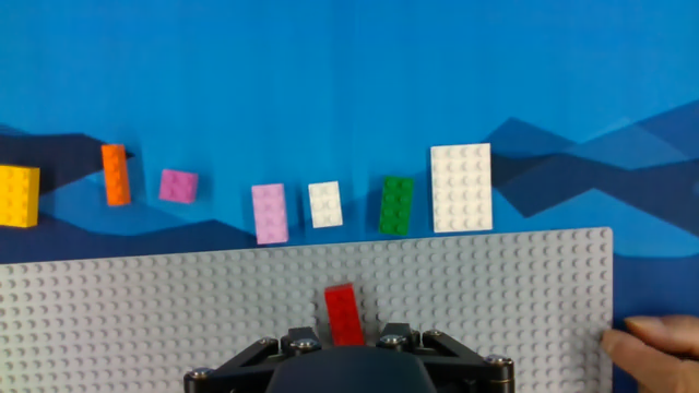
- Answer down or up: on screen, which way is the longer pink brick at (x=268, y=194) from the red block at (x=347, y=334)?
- up
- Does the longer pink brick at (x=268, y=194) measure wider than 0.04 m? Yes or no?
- no
